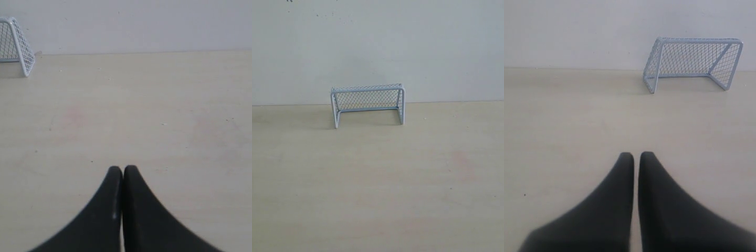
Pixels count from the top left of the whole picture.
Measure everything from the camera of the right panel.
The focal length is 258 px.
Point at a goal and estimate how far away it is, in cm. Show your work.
Position in the image: (693, 62)
Edges: (646, 65), (737, 66)
Apparent span = sqrt((737 - 646)^2 + (66 - 65)^2) = 91 px
Physical span: about 22.1 cm
Depth = focal length * physical span / apparent span = 258 * 22.1 / 91 = 62.7 cm
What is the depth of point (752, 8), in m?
0.657
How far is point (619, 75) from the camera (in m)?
0.656
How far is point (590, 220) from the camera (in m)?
0.062
